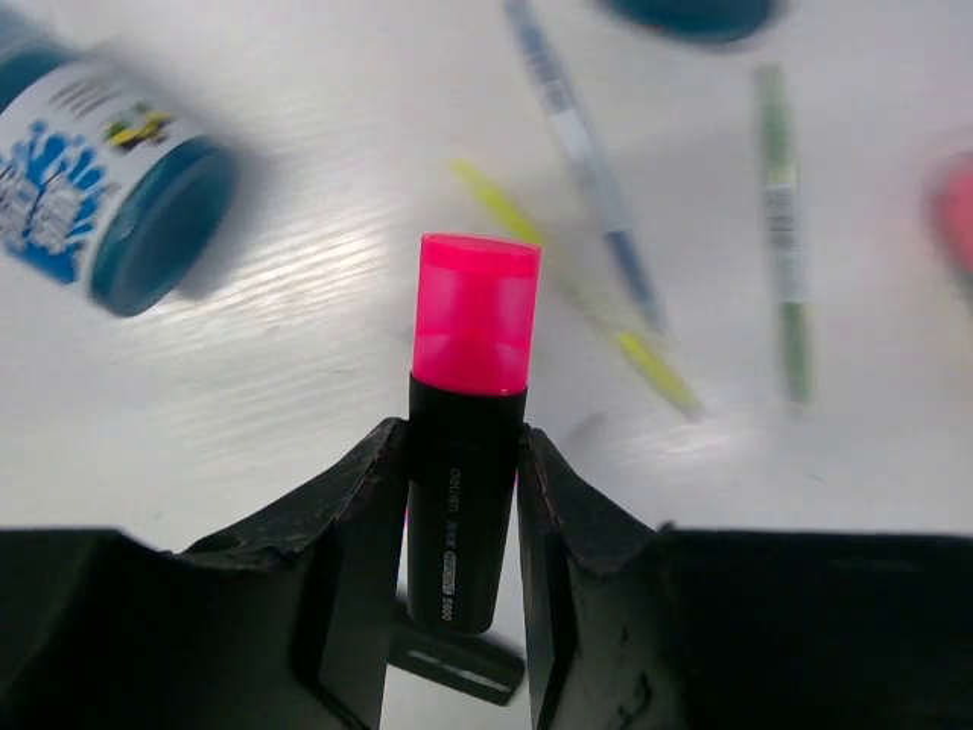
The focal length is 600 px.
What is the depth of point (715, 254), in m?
0.24
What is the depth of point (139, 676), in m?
0.04
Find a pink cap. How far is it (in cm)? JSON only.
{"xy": [476, 327], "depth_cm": 12.7}
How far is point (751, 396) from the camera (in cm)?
25.7
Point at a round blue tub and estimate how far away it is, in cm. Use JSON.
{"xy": [114, 198], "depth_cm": 15.8}
